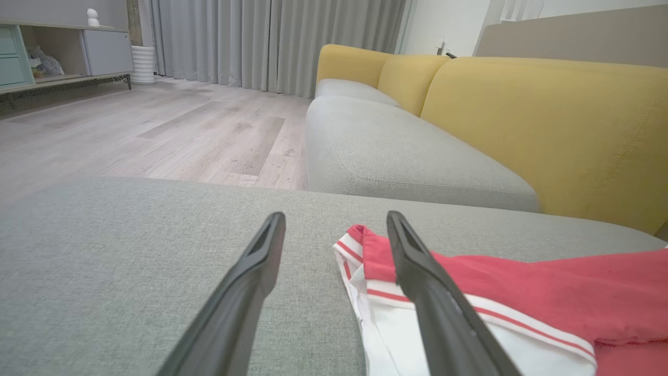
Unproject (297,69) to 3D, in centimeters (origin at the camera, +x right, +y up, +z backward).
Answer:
(-47.6, 168.6, -329.2)

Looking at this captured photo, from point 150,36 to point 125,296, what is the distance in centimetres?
403.7

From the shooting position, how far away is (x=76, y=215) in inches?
9.74

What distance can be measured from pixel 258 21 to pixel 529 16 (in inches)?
110.48

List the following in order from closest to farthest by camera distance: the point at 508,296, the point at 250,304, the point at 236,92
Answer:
the point at 250,304
the point at 508,296
the point at 236,92

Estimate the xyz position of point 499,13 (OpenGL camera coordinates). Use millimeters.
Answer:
(993, 1107, -1465)

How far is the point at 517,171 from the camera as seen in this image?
778mm

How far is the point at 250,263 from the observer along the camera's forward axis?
7.7 cm

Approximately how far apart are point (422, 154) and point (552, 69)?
0.518 meters

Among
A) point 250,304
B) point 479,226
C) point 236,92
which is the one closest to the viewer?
point 250,304

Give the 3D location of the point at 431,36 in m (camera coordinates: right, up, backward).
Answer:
(0.864, 1.429, -2.206)

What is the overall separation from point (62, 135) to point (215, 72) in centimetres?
240.1

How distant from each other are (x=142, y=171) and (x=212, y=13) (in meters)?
2.879

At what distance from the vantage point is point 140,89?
2.391 metres

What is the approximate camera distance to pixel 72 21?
6.270 feet

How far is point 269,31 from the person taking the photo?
307.3 centimetres

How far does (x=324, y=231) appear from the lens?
0.901ft

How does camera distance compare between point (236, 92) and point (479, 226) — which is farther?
point (236, 92)

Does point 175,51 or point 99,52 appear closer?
point 99,52

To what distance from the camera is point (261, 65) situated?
324.0cm

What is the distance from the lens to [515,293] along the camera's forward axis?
0.203m

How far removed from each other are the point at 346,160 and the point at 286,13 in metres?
3.250

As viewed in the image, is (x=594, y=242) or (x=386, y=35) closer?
(x=594, y=242)
